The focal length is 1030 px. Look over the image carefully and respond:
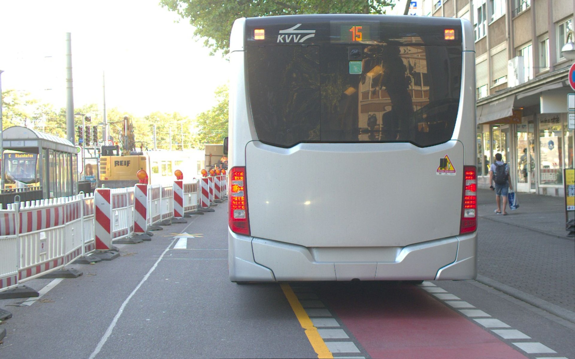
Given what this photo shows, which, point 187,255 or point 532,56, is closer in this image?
point 187,255

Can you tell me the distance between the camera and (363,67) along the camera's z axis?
9.87m

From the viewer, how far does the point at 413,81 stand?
9864 mm

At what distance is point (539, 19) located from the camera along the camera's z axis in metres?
38.1

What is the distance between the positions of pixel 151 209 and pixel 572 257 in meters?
9.11

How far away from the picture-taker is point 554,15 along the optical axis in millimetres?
36277

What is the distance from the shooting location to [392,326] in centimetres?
992

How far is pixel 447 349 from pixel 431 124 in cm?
227

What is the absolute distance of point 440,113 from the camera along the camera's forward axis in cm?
990

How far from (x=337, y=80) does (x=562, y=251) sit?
9.37m

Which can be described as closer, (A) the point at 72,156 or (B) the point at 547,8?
(B) the point at 547,8

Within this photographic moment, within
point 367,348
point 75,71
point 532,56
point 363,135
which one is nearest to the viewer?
point 367,348

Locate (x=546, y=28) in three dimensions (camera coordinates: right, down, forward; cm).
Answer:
(950, -533, 3727)

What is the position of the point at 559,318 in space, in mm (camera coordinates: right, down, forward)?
(2809, 1459, 10529)

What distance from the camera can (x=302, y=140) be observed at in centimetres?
988

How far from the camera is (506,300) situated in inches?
469

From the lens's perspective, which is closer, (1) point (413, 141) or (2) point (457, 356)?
(2) point (457, 356)

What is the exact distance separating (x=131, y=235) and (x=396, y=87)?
37.5ft

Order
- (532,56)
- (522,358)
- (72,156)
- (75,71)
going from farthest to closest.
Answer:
(75,71), (72,156), (532,56), (522,358)

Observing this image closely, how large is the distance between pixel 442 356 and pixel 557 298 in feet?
13.0

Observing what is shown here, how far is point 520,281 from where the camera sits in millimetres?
13625

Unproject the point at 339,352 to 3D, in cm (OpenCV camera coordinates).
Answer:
(45, 147, 860)

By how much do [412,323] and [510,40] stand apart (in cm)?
3466
